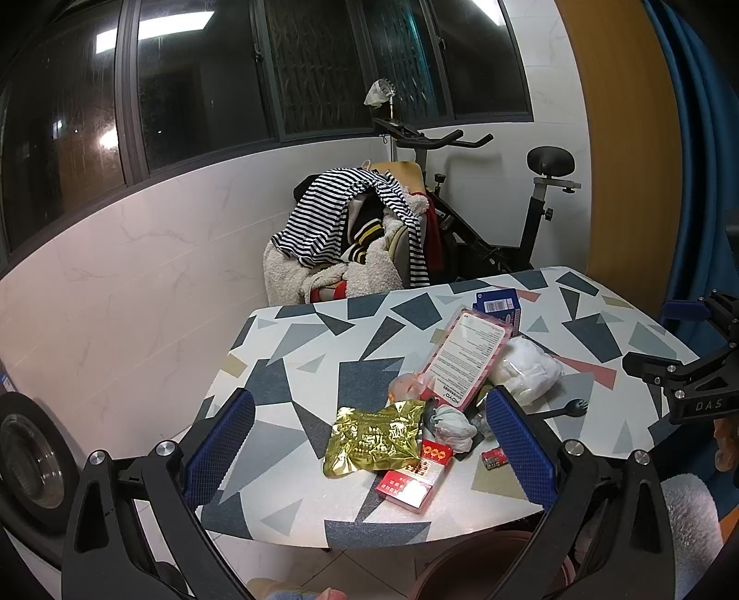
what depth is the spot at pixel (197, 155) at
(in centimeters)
97.8 centimeters
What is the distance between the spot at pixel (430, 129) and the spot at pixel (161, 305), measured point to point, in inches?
62.7 inches
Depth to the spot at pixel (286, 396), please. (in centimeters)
45.5 centimeters
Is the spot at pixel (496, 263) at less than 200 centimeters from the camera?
yep
